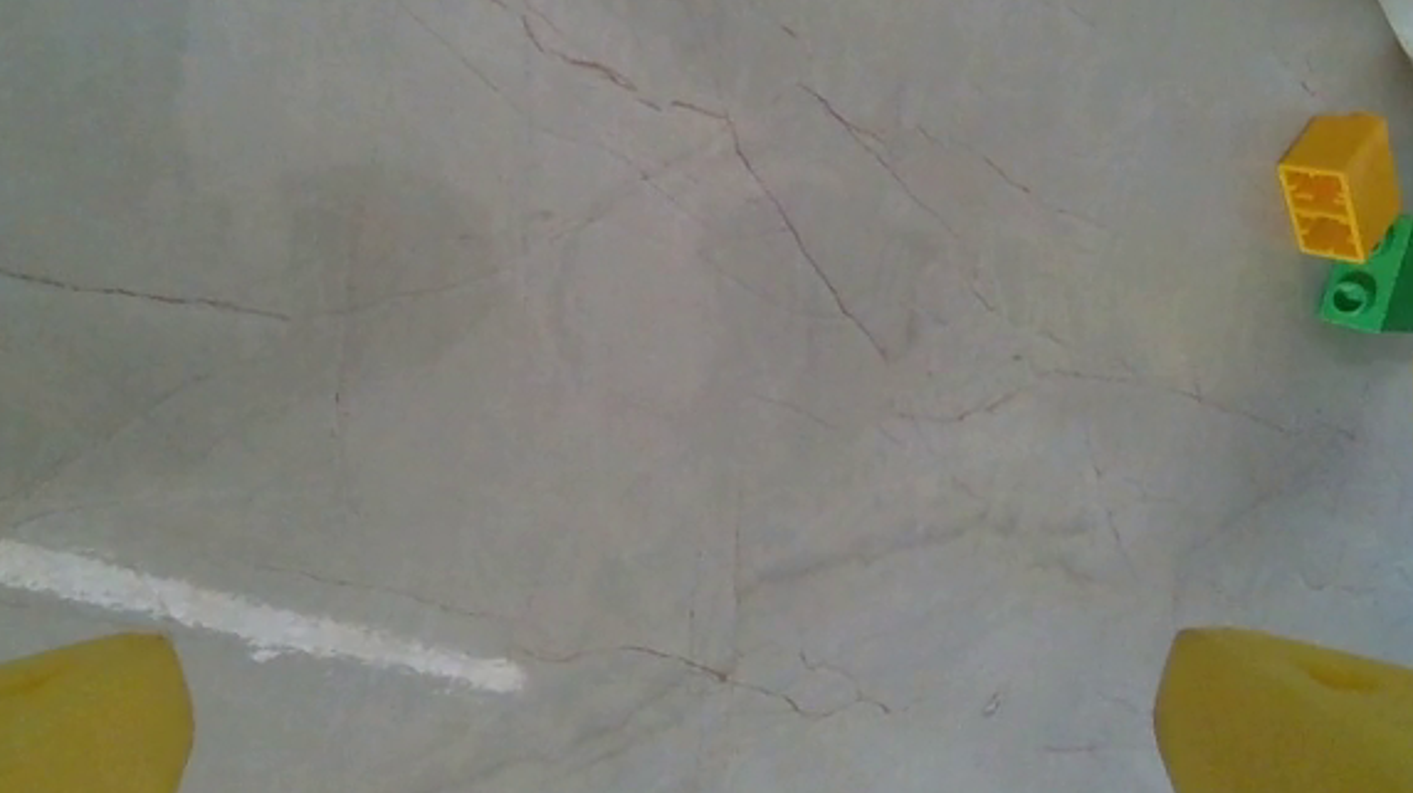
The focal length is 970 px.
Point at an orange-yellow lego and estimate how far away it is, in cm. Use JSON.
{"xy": [1337, 166], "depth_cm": 22.8}
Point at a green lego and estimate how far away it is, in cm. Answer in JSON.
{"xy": [1399, 290], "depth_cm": 25.5}
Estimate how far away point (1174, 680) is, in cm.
9.1
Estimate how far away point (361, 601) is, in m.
0.140
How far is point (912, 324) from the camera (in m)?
0.185
